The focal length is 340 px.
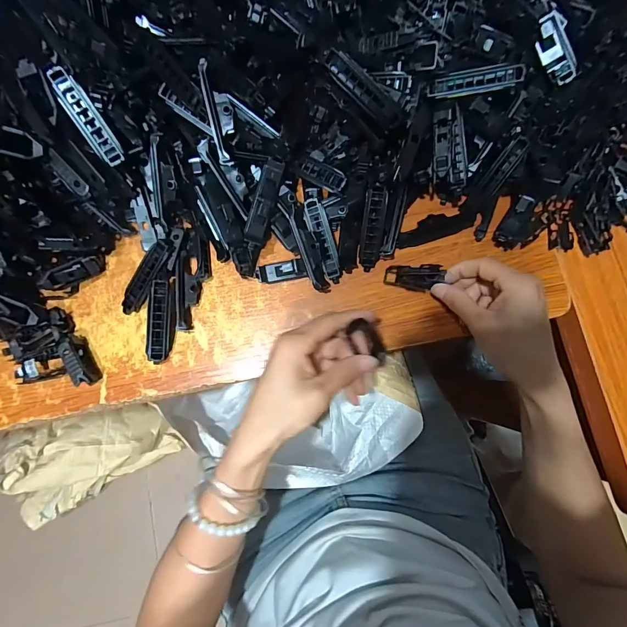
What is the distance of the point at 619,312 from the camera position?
0.33 m

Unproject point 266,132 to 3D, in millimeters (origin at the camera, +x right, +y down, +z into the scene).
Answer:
(-41, -157, 298)

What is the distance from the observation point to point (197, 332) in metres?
0.33

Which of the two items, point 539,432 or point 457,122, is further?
point 457,122

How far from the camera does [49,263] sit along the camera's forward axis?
0.34m

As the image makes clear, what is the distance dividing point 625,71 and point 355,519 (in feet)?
1.65

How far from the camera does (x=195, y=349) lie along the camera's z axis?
1.081 feet

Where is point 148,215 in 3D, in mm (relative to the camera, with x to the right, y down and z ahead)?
(-153, -91, 318)

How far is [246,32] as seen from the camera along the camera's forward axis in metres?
0.28

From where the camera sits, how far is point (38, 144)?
0.27 metres

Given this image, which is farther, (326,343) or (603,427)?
(603,427)

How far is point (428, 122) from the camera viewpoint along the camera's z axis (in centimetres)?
29.3

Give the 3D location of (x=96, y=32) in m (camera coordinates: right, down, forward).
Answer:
(-0.168, -0.218, 0.265)

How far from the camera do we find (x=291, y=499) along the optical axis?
398 mm

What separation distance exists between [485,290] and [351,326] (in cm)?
13.5

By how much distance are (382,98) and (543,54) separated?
0.15 meters

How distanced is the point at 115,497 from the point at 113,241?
859mm

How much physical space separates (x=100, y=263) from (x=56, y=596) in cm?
96.4

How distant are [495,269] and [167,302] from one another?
0.29m

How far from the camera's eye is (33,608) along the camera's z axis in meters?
0.81

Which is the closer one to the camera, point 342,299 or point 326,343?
point 326,343
